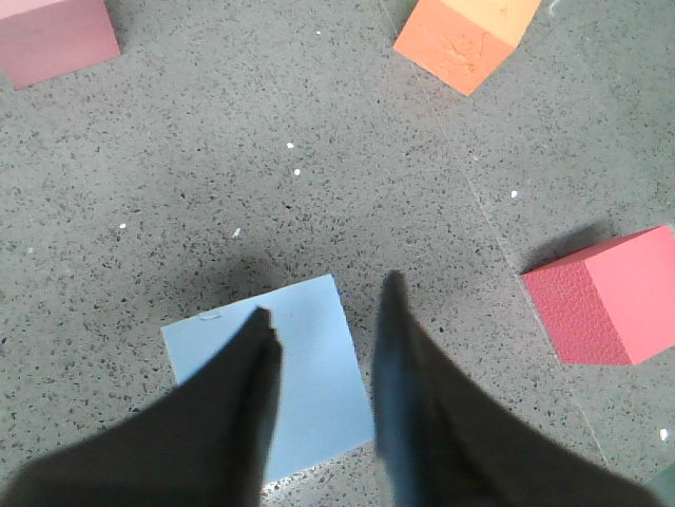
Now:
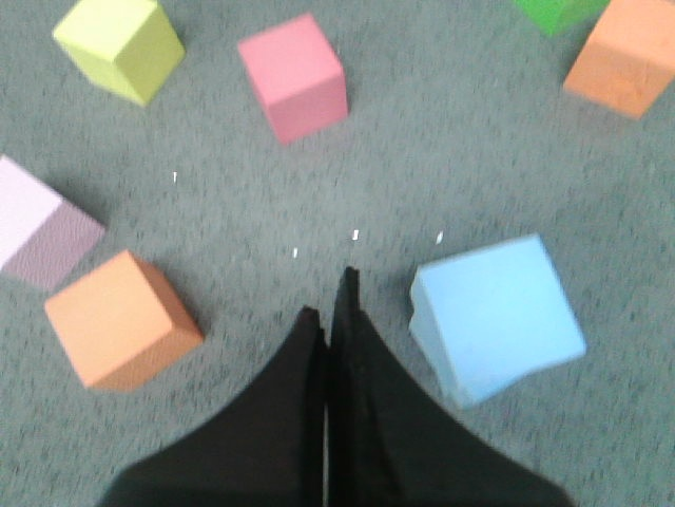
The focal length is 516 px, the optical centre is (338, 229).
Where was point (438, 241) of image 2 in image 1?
[233, 237]
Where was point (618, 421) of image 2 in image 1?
hidden
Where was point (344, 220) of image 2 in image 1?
[107, 204]
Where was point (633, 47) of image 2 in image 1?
[471, 15]
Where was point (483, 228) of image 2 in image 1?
[290, 221]
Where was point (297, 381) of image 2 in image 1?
on the gripper
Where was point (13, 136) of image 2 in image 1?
out of view
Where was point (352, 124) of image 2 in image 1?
[126, 66]
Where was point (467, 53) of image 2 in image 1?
out of view
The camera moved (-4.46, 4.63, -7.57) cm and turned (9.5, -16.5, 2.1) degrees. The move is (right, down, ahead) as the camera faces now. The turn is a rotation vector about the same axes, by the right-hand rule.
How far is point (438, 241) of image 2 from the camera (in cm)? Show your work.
In image 1: (233, 237)
Lens distortion: small
With the camera's turn undone = (233, 237) rotated by (-9.5, 16.5, -2.1) degrees = (385, 324)
Disparity in y = 324 − 241 = 83 px
Pixels from centre = 324 − 229 = 95 px
Depth = (focal length × move down − pixels from centre × move ahead) ÷ disparity = (516 × 4.63 − 95 × (-7.57)) ÷ 83 = (2389.08 − (-719.15)) ÷ 83 = 3108.23 ÷ 83 = 37.4 cm
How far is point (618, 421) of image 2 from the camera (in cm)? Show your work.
In image 1: hidden, so can't triangulate
Depth by eye ≈ 32.8 cm
